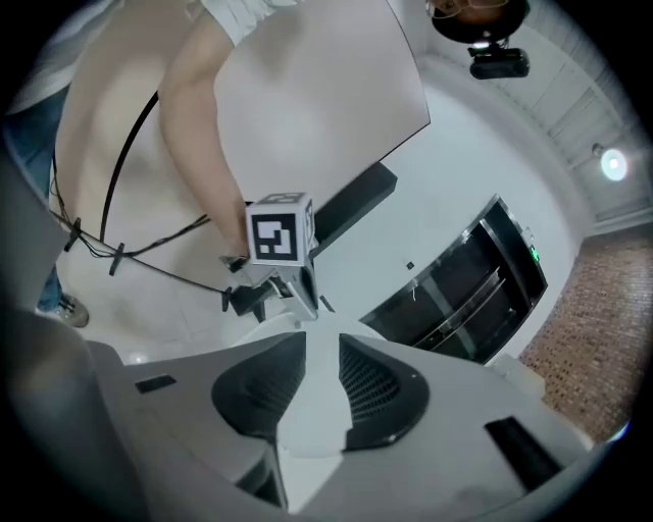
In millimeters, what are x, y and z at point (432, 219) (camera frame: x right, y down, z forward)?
(1526, -543, 1831)

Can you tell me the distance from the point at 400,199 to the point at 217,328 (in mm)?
2464

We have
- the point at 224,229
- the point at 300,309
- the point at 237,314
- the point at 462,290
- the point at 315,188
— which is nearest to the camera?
the point at 224,229

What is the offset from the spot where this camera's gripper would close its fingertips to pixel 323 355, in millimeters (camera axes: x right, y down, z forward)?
(12, 130, 158)

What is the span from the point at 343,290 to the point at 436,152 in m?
2.609

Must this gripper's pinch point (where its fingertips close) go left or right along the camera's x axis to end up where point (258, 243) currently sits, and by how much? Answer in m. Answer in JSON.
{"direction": "left", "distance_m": 0.064}

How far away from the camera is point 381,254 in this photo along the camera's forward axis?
2.028m

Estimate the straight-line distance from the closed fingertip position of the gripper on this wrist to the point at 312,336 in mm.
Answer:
196

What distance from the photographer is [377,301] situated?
201.1 cm

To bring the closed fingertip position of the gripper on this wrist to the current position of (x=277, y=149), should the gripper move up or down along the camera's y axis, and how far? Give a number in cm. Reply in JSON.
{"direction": "up", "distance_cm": 50.4}

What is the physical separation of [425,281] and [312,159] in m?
2.121

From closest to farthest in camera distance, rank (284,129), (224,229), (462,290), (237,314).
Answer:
1. (224,229)
2. (284,129)
3. (237,314)
4. (462,290)

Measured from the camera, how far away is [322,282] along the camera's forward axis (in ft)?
7.368

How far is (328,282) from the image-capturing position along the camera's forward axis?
2226 mm

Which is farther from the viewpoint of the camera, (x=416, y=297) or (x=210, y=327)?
(x=416, y=297)

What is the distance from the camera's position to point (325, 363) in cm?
26.0

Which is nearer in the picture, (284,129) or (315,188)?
(284,129)

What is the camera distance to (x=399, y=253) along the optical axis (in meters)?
1.955

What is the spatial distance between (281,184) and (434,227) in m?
2.084

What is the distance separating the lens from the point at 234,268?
0.213 m

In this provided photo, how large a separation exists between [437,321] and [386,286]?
3.156 feet

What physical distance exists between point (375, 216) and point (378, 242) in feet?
1.200

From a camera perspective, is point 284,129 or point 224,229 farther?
point 284,129

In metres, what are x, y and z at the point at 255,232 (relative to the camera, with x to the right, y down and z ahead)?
(-0.073, -0.029, 0.163)

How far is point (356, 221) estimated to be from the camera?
875 millimetres

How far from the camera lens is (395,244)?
1.976 m

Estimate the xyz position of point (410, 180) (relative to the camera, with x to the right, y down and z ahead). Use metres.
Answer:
(1.300, -1.140, 1.929)
